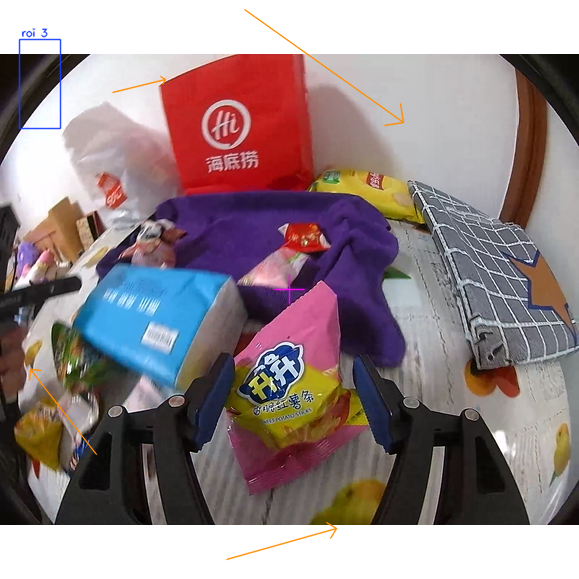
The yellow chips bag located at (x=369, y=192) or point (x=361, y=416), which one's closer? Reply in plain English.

Point (x=361, y=416) and the yellow chips bag located at (x=369, y=192) differ in depth, and the closer of them is point (x=361, y=416).

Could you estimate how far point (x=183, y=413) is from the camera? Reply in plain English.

The distance between the lens and point (x=183, y=413) is 6.6 centimeters.

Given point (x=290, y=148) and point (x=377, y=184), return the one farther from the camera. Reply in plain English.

Out of point (x=290, y=148) and point (x=377, y=184), the one further from the camera is point (x=377, y=184).

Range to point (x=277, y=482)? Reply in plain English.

The picture puts point (x=277, y=482) at a depth of 9.8 centimeters.

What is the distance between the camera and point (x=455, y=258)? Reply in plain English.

The camera sees point (x=455, y=258) at a depth of 18.2 centimeters.

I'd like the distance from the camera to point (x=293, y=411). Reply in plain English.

Along the camera's viewing axis, point (x=293, y=411) is 9.5 centimeters out.

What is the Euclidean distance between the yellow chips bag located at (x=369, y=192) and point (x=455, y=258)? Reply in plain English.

Taking depth into account, the yellow chips bag located at (x=369, y=192) and point (x=455, y=258) are 17.4 centimeters apart.

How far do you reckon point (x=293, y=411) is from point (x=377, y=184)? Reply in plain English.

The distance from point (x=293, y=411) to point (x=377, y=184) is 34.9 centimeters.

